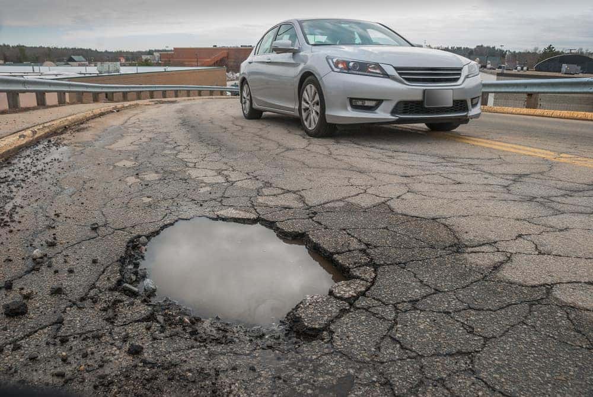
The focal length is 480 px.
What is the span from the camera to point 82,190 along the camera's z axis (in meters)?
3.91

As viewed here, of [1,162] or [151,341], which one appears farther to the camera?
[1,162]

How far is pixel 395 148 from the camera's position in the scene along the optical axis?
5.59m

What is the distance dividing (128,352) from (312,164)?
3.31 meters

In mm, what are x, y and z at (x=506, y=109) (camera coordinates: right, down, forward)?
(4728, -2001, 10828)

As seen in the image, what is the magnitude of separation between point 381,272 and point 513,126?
633cm

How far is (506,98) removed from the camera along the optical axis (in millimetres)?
15453

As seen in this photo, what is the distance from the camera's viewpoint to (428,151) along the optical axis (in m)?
5.41

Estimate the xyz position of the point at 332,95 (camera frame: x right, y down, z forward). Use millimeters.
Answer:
(429, -1234, 5758)

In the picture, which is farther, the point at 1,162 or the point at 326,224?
the point at 1,162

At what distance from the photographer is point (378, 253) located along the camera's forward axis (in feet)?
8.50

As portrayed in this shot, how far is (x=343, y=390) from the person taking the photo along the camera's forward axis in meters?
1.52

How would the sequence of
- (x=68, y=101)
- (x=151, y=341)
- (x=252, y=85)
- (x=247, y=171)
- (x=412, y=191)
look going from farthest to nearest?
(x=68, y=101)
(x=252, y=85)
(x=247, y=171)
(x=412, y=191)
(x=151, y=341)

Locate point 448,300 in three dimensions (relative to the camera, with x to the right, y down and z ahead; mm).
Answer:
(652, 439, 2070)

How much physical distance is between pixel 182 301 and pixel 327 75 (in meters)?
4.23

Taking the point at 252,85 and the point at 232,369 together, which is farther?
the point at 252,85

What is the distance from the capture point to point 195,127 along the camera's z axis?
25.2 feet

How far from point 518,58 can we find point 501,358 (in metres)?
83.0

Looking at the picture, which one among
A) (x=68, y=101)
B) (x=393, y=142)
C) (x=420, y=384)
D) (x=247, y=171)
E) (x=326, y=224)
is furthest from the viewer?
(x=68, y=101)

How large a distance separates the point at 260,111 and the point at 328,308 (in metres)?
6.92

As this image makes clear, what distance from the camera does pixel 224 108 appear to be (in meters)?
11.7

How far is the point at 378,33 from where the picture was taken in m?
6.95

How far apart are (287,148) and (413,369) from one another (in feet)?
13.9
